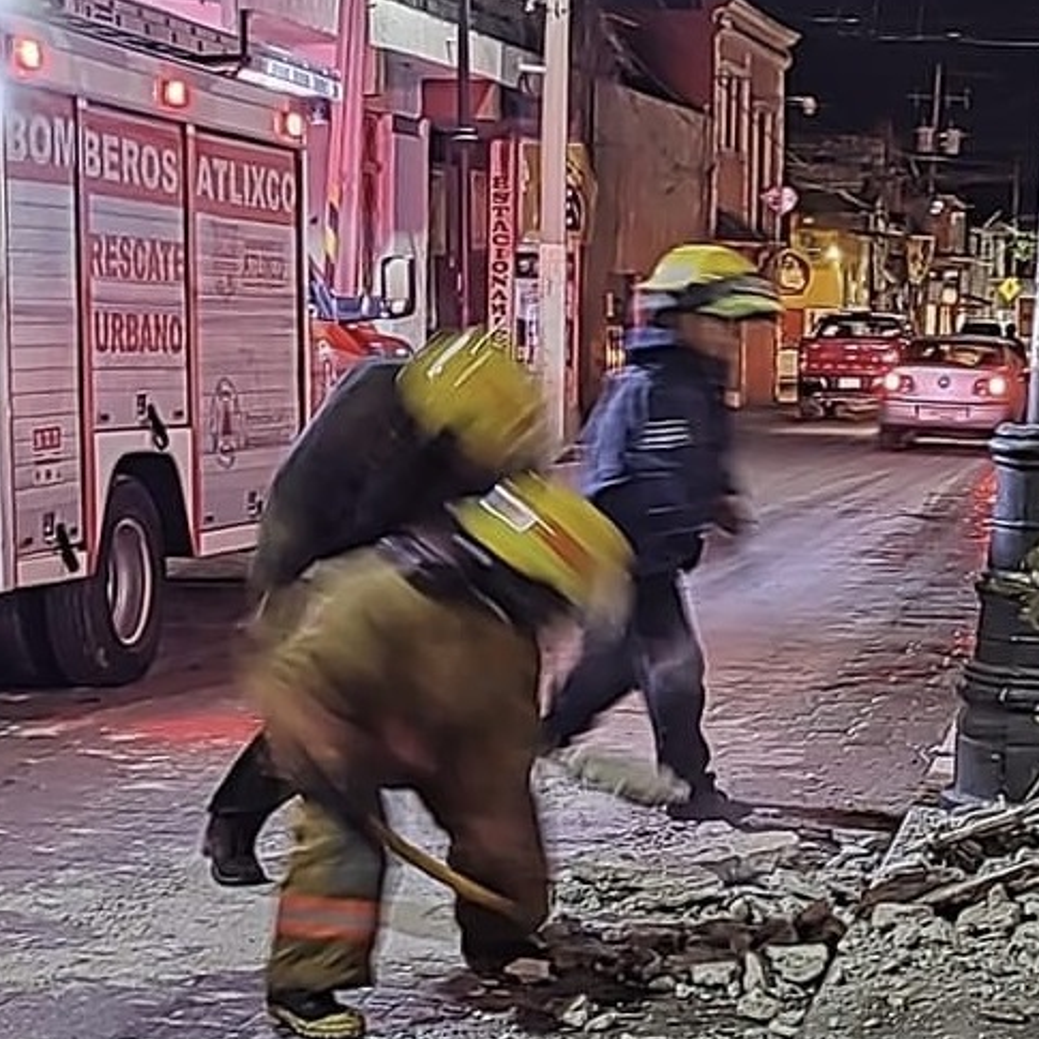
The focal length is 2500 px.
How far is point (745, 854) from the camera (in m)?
7.90
